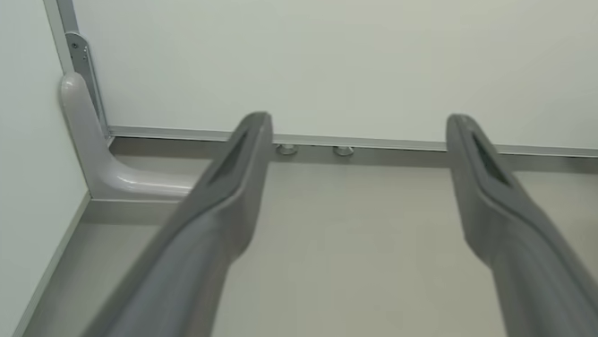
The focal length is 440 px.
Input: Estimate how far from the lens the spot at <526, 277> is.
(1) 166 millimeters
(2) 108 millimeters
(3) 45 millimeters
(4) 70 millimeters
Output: (4)
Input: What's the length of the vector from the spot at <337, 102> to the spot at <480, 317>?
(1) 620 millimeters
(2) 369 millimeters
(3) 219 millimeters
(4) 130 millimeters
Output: (2)
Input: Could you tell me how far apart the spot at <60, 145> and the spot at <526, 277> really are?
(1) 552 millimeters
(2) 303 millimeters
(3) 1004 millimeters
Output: (1)
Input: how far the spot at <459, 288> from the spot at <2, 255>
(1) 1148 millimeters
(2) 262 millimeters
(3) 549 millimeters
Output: (3)
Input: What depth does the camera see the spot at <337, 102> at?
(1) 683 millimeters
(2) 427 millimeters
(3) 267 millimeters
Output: (1)
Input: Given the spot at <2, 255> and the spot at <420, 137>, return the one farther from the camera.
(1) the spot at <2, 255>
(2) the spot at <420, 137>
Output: (2)
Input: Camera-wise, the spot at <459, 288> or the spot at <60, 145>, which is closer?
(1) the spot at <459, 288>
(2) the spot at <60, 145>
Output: (2)
